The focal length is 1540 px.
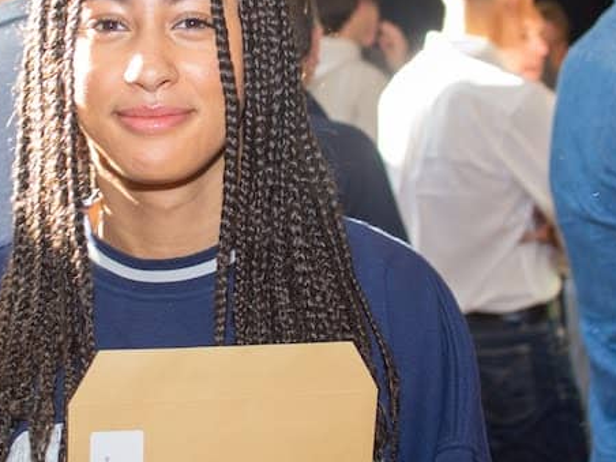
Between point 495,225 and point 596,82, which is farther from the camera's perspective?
point 495,225

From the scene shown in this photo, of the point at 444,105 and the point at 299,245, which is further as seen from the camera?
the point at 444,105

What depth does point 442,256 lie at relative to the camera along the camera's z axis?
3.51 m

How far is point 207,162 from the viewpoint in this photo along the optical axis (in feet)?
4.23

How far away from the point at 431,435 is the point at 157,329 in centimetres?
24

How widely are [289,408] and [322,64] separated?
3393 mm

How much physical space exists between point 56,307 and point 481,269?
90.1 inches

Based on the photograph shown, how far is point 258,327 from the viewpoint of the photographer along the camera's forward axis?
1.26 metres

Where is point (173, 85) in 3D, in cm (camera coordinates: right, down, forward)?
(-11, -12, 124)

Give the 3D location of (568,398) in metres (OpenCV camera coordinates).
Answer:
(0.57, 0.36, 3.47)

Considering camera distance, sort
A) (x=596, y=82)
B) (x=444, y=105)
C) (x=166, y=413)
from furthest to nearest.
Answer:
1. (x=444, y=105)
2. (x=596, y=82)
3. (x=166, y=413)

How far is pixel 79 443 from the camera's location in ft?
3.59

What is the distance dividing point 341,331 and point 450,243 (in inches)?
90.1

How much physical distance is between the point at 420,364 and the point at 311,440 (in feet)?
0.58

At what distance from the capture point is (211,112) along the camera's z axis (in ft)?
4.15

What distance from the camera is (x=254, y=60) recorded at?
1.28 meters

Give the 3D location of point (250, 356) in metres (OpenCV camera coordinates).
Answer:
(-0.04, 0.09, 1.11)

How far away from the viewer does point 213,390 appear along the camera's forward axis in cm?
111

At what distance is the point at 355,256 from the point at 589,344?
1059 millimetres

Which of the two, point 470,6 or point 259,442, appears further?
point 470,6

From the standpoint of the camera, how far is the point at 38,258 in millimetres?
1303

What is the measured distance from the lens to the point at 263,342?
1259 millimetres

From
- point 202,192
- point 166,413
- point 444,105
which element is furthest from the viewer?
point 444,105
